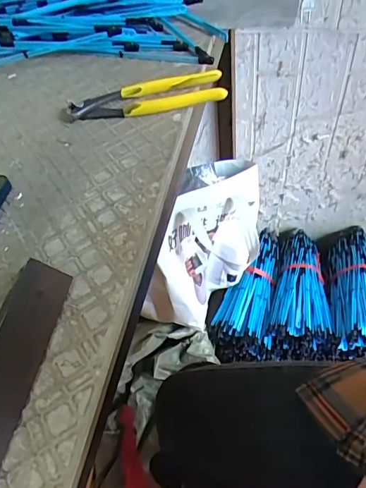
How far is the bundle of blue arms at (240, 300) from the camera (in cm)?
101.0
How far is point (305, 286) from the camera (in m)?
0.93
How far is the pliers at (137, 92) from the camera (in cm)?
44.9
